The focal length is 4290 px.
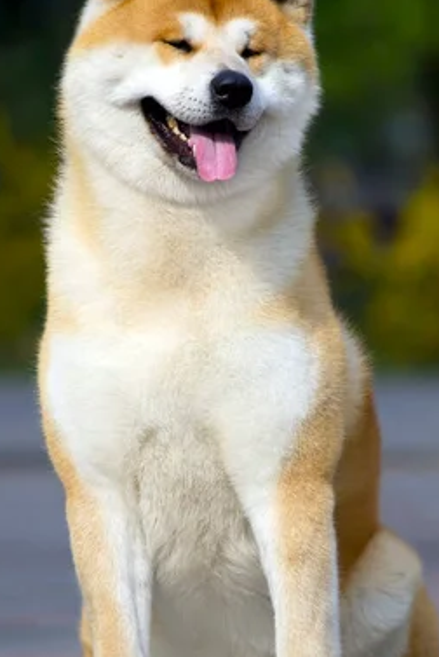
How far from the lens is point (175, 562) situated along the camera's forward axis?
996 cm

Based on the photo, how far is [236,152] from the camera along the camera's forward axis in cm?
1011

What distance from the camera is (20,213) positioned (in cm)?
5049

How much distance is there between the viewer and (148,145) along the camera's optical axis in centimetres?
1013

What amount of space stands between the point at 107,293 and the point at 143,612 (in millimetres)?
756

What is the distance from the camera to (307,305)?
10148mm

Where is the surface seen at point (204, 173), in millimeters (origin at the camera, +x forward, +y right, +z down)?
(10042, -35, -363)

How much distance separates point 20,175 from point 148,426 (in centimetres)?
4167

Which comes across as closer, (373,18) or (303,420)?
(303,420)

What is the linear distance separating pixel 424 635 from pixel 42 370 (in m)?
1.19

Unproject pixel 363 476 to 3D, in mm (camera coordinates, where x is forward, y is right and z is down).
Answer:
(10497, 351, 362)

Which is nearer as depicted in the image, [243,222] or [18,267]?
[243,222]

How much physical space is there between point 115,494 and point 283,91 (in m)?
1.06

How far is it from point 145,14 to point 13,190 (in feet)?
136

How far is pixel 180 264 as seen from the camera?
10.2m

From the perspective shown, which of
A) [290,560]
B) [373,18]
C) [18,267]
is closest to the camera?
[290,560]

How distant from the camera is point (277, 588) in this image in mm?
9850

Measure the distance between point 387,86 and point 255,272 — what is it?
2382 inches

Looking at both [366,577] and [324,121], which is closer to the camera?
[366,577]

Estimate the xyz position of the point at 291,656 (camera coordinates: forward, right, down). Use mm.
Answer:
(9856, 166, 752)

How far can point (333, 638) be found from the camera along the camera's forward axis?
32.6 ft

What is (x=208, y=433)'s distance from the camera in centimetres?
984

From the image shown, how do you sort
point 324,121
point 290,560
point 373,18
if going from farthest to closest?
point 324,121 > point 373,18 > point 290,560
